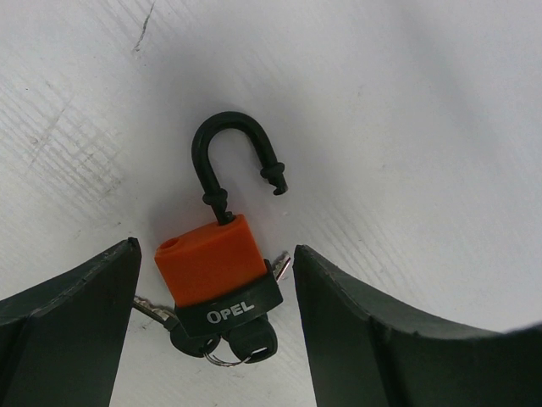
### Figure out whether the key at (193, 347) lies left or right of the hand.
left

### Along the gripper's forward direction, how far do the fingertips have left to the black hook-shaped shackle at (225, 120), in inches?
1.5 in

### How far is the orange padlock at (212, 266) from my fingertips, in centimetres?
0.7 cm

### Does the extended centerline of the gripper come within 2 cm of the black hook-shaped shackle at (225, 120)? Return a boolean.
false

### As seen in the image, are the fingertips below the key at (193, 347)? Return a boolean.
false

